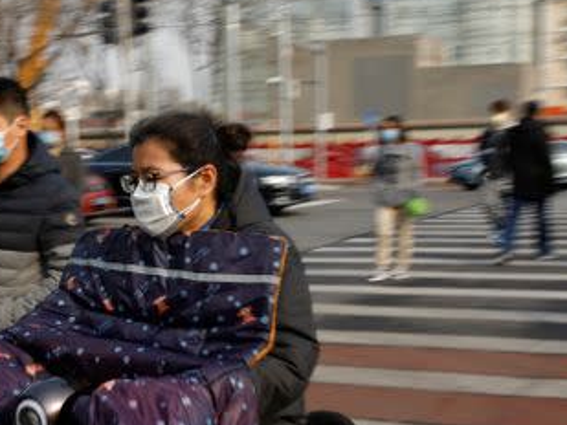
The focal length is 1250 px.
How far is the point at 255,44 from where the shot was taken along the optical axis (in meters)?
76.9

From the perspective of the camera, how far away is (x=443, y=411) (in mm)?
8150

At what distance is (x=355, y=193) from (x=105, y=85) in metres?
22.2

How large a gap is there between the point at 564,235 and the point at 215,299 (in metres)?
17.2

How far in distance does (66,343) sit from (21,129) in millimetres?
2217

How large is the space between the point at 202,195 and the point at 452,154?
41.0m

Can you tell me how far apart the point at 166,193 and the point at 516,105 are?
259 feet

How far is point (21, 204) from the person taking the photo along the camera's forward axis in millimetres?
5160

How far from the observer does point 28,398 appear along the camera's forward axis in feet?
9.15

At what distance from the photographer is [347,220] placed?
24006 millimetres

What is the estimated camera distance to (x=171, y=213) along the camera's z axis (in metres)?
3.36

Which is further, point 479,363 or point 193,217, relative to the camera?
point 479,363

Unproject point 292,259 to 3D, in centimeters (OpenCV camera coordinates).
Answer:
(2, 12, 335)

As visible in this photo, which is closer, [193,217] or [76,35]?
[193,217]

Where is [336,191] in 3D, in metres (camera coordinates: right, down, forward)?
(1.51, -0.60, 37.03)

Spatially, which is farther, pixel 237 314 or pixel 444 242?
pixel 444 242

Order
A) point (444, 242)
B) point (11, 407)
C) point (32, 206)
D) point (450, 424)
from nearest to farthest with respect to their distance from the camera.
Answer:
1. point (11, 407)
2. point (32, 206)
3. point (450, 424)
4. point (444, 242)

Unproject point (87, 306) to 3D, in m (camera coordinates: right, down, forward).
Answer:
(-0.52, 0.25, 3.27)

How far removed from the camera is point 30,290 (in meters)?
5.11

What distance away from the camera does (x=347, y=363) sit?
9.73 metres

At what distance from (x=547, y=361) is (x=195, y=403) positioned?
7267mm

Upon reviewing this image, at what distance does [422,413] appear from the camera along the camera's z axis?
8096mm

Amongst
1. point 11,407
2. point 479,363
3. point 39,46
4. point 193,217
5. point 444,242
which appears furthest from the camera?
point 39,46
